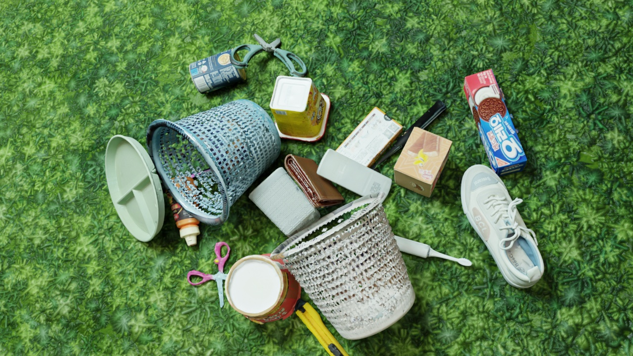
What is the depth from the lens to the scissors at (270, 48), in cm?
102.0
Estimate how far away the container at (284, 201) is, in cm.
91.2
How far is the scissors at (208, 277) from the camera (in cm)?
93.6
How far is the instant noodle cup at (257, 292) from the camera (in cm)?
85.8
